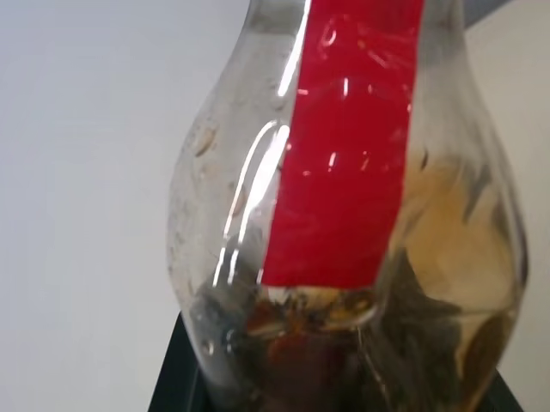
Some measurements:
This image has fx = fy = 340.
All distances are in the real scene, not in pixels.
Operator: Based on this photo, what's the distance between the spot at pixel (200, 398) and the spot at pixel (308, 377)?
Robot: Estimated: 0.022 meters.
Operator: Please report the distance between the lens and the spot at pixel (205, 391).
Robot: Roughly 0.065 meters from the viewpoint.
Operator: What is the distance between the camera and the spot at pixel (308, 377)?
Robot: It's 0.070 meters away.
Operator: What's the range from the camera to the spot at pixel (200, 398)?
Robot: About 0.063 meters from the camera.
